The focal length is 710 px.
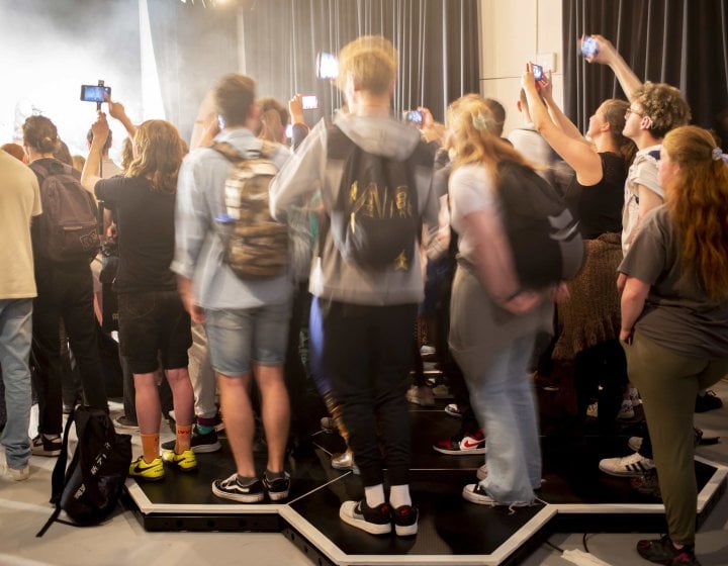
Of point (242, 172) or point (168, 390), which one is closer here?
point (242, 172)

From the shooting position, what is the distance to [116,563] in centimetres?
229

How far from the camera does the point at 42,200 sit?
120 inches

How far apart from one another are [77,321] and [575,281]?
220 cm

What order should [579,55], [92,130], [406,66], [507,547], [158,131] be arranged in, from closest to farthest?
[507,547] → [158,131] → [92,130] → [579,55] → [406,66]

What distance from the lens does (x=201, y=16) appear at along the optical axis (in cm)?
728

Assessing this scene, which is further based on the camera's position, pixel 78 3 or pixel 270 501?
pixel 78 3

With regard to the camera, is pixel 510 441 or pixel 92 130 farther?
pixel 92 130

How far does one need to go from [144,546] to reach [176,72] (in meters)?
5.85

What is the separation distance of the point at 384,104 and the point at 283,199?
40 centimetres

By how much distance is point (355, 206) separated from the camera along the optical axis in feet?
6.39

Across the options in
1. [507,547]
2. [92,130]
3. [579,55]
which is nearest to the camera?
[507,547]

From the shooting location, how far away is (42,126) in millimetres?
3023

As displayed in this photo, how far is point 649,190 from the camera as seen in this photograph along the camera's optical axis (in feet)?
7.97

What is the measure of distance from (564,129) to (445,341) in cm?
106

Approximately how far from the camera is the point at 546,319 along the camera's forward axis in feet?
7.30

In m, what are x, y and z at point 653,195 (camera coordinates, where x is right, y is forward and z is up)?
(1.00, 2.43, 0.30)

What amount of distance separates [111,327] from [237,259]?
1613 mm

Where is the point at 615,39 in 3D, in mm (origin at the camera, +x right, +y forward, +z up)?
(1687, 4738, 1633)

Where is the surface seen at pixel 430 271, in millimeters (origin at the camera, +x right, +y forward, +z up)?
(295, 3145, 52)

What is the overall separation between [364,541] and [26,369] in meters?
1.63

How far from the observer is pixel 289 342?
9.34 ft

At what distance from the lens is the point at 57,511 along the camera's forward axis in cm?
251
